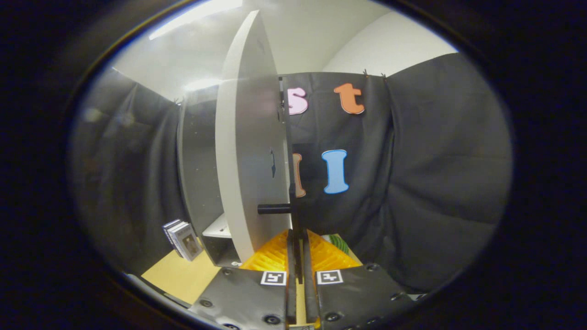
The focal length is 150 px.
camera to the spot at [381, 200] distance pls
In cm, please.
102.8 centimetres
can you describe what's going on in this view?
a gripper is in front of a pale cabinet whose door is standing open. dark curtains hang around the space, with some colourful letters on the one behind. there's a light-coloured surface below and a bright ceiling above.
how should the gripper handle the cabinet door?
hold the handle lightly and swing the door slowly along its arc so it doesn't twist on its hinges.
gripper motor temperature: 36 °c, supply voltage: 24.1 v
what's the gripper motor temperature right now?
36 °c
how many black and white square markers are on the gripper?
two of them
